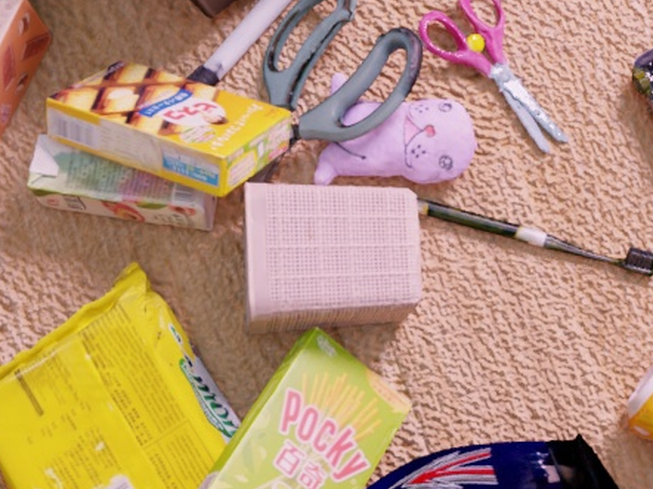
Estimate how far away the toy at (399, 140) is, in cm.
92.7
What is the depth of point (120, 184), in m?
0.900
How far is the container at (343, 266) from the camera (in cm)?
88.6
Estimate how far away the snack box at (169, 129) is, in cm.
89.7
